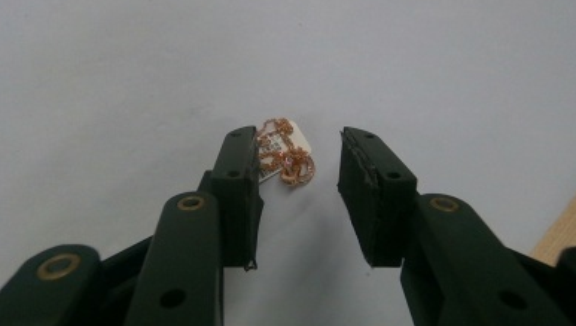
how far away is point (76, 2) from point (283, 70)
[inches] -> 3.5 inches
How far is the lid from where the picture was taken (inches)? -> I don't see the lid anywhere in the frame.
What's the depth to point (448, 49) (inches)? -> 5.9 inches
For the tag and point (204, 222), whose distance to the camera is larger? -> the tag
